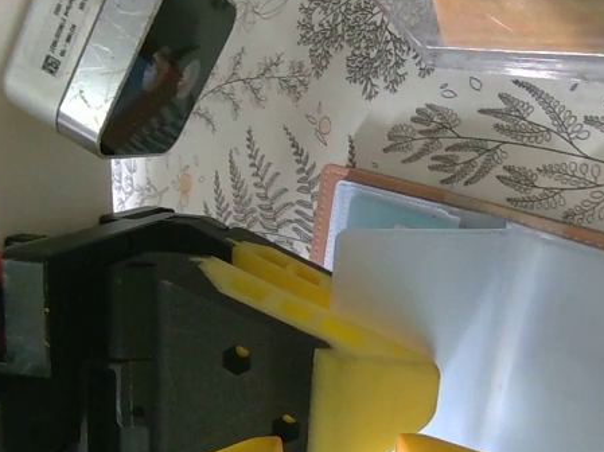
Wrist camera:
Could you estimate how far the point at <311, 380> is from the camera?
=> around 10.1 cm
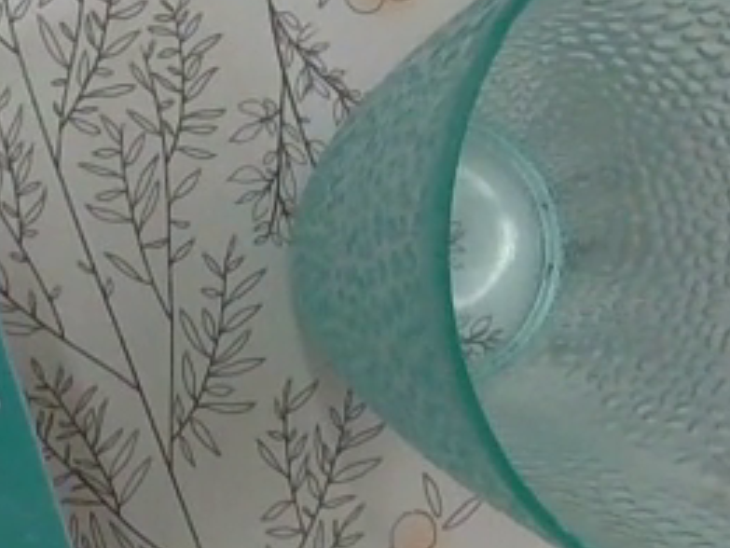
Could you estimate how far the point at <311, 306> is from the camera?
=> around 17.6 cm
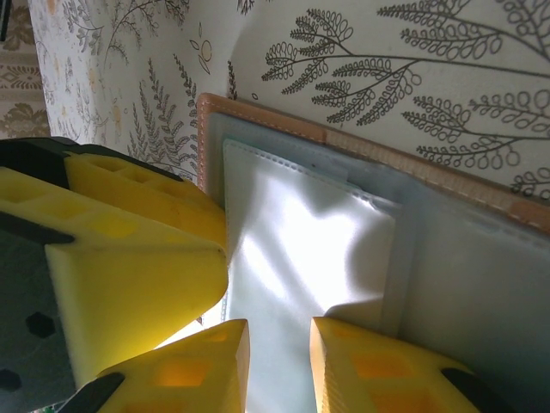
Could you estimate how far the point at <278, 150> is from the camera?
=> around 9.7 cm
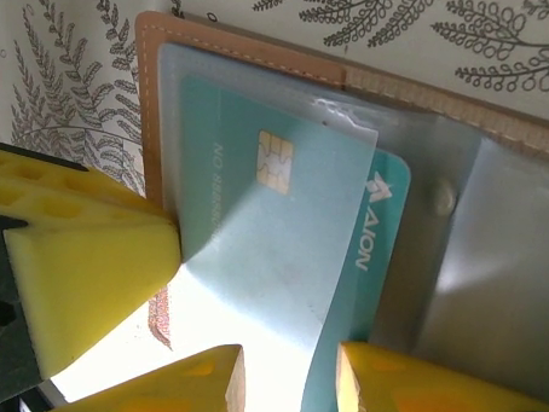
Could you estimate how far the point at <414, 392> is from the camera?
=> around 7.1 cm
